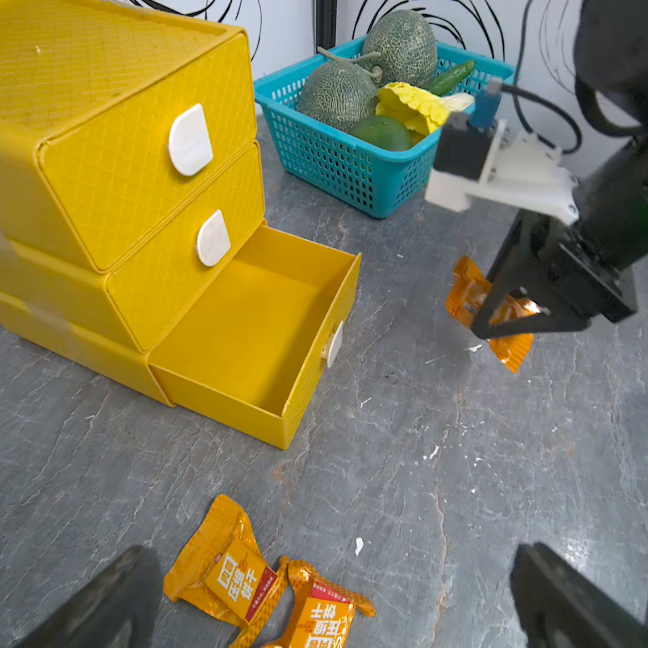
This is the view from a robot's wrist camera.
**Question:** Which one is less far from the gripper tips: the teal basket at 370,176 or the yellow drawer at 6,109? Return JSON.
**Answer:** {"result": "yellow drawer"}

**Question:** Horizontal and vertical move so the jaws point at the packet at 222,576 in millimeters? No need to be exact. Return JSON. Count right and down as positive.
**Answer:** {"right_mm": -76, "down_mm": 159}

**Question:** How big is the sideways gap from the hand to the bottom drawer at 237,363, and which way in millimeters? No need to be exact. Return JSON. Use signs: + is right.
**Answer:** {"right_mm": -94}

